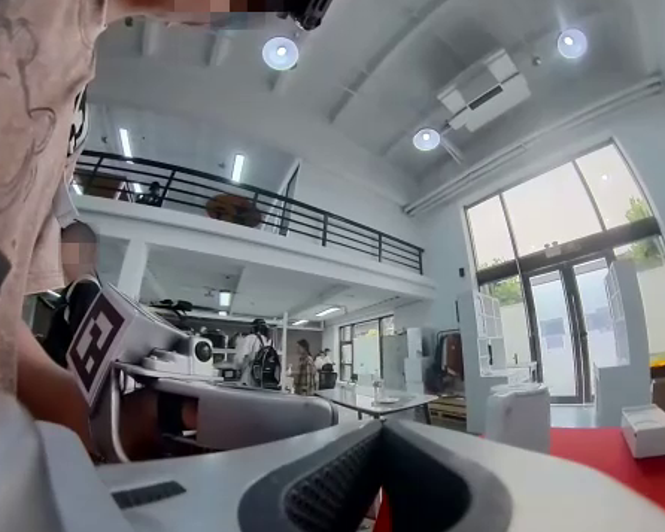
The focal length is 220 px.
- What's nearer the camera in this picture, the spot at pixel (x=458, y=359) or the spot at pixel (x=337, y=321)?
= spot at pixel (x=458, y=359)
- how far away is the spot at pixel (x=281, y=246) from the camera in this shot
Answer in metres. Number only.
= 3.31
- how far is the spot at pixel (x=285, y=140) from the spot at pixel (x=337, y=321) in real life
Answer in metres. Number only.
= 4.81
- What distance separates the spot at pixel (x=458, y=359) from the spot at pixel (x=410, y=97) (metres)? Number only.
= 4.99
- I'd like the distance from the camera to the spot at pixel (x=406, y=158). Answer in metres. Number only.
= 4.97
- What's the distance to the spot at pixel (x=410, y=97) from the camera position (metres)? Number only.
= 3.83
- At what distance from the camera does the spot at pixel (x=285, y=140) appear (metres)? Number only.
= 4.37
